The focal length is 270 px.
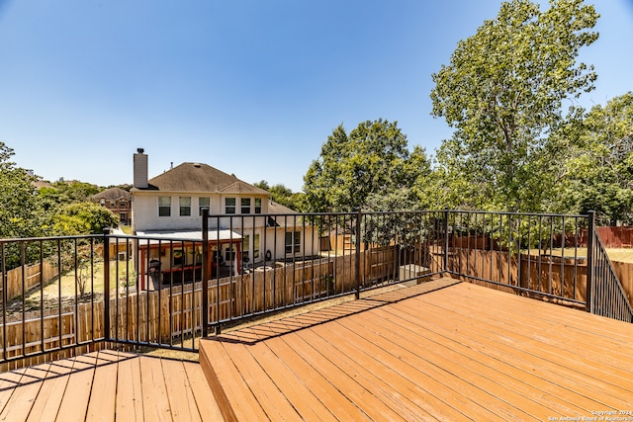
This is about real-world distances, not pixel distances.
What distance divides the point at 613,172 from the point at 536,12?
7.79 m

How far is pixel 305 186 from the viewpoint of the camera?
1617 cm

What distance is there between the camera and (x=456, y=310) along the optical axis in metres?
2.76

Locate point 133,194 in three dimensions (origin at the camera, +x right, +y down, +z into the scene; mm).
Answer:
(-9592, -879, 14148)

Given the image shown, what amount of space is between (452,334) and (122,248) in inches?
814

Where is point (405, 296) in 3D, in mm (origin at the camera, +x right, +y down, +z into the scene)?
(1044, 1015, 3191)

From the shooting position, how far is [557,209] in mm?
9008

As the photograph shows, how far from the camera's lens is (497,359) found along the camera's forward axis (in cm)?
185

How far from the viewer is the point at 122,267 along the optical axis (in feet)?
49.7

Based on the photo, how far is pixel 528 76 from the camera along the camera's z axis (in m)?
7.18

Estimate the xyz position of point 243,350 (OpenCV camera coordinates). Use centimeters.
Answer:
(-54, 103, 201)

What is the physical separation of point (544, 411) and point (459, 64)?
983cm

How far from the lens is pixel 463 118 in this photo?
330 inches

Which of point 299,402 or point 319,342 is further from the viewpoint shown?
point 319,342

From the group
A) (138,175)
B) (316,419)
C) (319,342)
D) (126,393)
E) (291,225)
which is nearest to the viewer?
(316,419)

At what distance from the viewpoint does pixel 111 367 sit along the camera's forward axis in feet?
6.57

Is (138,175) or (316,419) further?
(138,175)

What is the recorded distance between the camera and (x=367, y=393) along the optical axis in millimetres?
1497

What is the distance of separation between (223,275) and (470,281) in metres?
10.8

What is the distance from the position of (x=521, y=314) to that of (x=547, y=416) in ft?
5.32

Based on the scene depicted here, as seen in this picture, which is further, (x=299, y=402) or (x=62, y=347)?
(x=62, y=347)

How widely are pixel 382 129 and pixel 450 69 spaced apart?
806 cm

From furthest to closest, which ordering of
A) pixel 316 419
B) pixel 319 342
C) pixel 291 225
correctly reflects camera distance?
pixel 291 225
pixel 319 342
pixel 316 419
